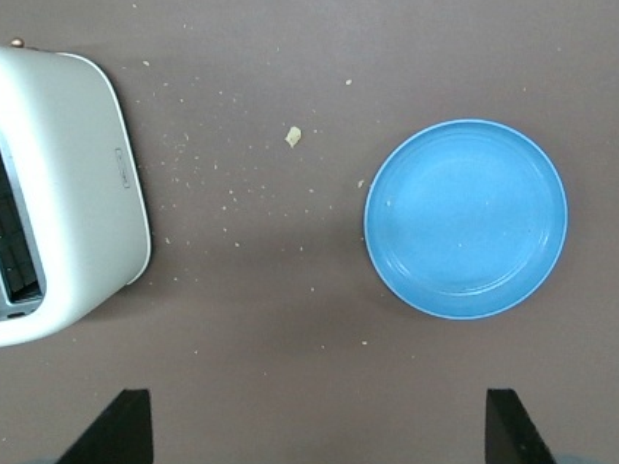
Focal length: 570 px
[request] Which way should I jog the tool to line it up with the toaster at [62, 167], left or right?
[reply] left
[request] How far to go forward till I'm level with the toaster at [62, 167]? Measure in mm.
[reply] 254 millimetres
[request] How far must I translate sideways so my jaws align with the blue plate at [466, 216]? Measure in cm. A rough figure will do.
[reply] right: 12 centimetres
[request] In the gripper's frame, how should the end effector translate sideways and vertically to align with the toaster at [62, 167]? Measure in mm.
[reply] left: 206 millimetres, up: 55 millimetres
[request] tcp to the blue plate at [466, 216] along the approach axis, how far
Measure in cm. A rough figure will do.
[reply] 40 centimetres
